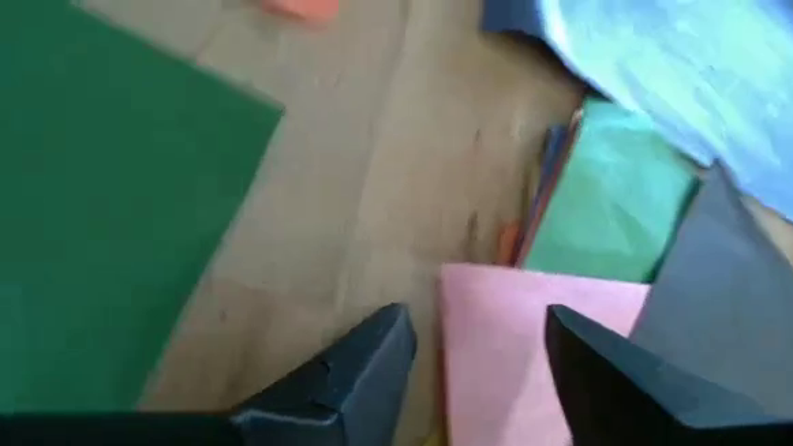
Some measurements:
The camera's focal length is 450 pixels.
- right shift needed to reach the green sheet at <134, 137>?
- Nope.
